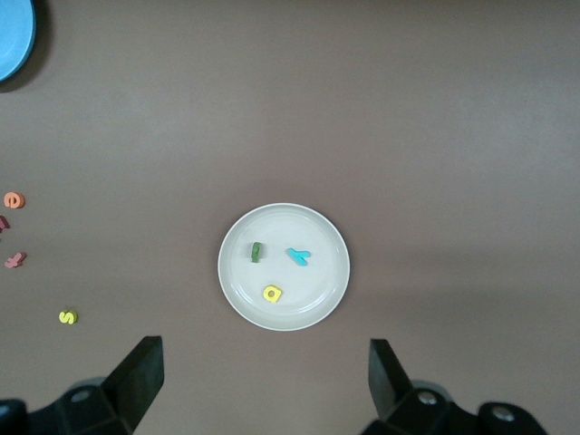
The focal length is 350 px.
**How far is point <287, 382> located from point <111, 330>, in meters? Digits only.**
0.31

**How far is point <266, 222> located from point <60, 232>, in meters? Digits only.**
0.34

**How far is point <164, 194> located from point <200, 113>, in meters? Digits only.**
0.14

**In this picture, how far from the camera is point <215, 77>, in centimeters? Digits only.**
52

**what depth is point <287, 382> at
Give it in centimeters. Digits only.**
58

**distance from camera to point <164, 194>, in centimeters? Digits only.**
54

